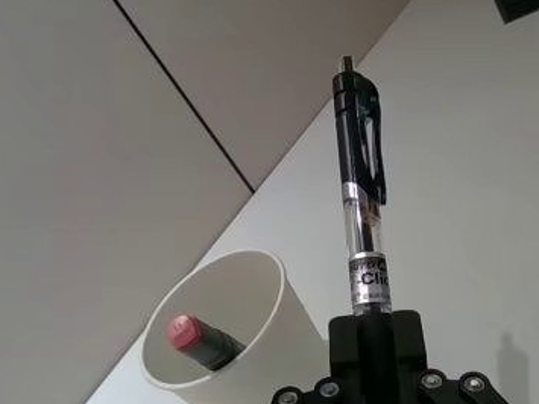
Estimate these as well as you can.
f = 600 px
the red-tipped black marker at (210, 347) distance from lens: 25.8 centimeters
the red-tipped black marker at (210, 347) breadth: 1.6 centimeters
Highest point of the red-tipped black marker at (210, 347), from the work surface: 15.0 centimeters
